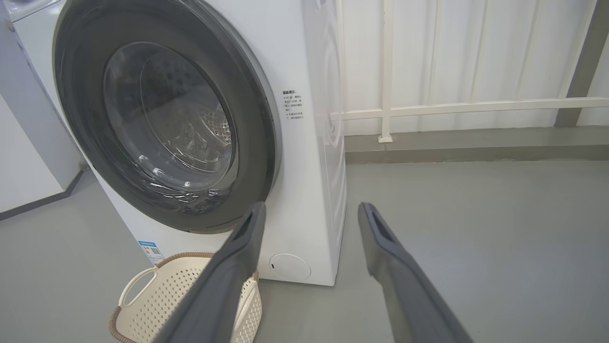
Is the spot at x=342, y=282 more distant from the camera than 120 cm?
no
What is the Euclidean distance between the spot at x=342, y=282 and the spot at x=464, y=194?
Around 57.8 cm.
Which is the more faraway one, the spot at x=521, y=163 or the spot at x=337, y=150?
The spot at x=521, y=163 lies farther out.
Judge whether the spot at x=532, y=257 lies more than 30 cm away from the camera.
yes
For this image, determine the depth of the spot at x=53, y=308.
61.9 cm, roughly.
So how far away from us is the spot at x=158, y=251 in this picture?
Roughly 65.0 cm from the viewpoint.
